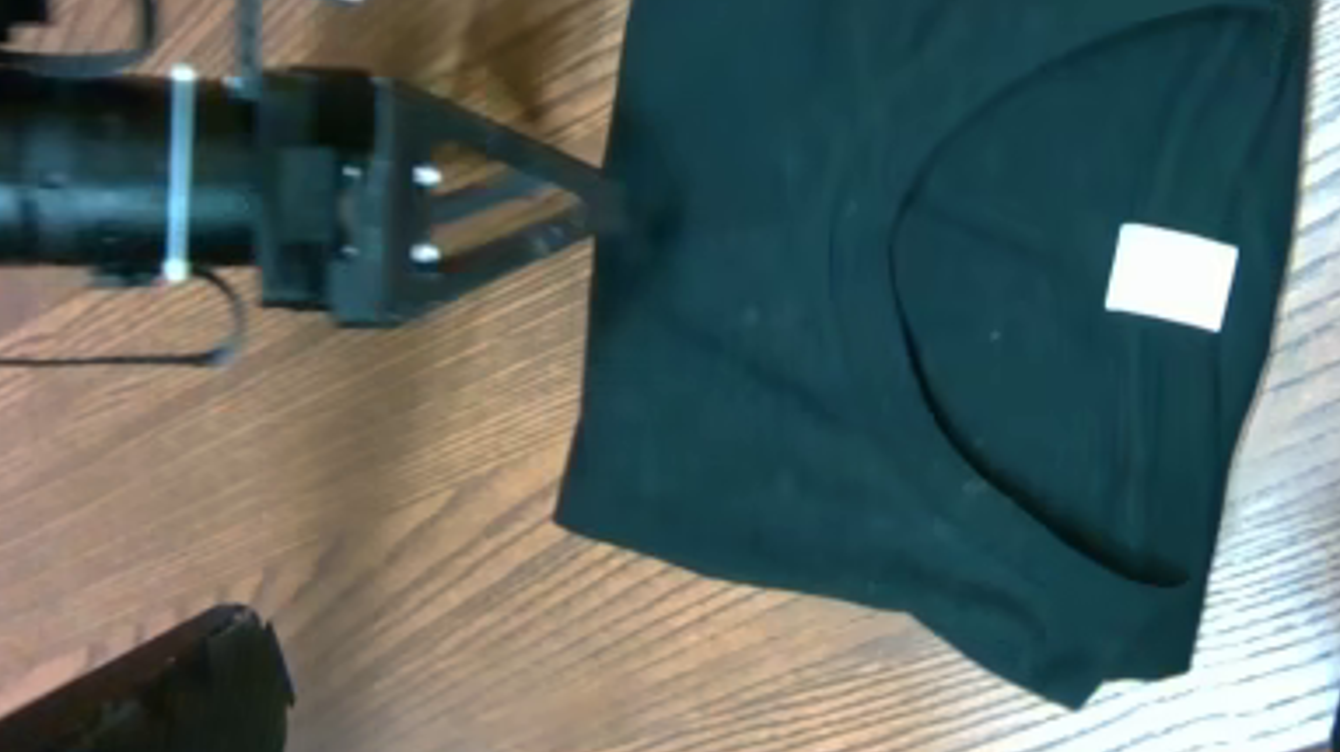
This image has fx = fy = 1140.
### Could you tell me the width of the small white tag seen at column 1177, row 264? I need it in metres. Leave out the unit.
0.035

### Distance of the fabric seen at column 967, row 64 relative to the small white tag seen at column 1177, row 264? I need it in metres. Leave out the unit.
0.088

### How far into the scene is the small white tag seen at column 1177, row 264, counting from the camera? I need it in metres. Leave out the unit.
0.343

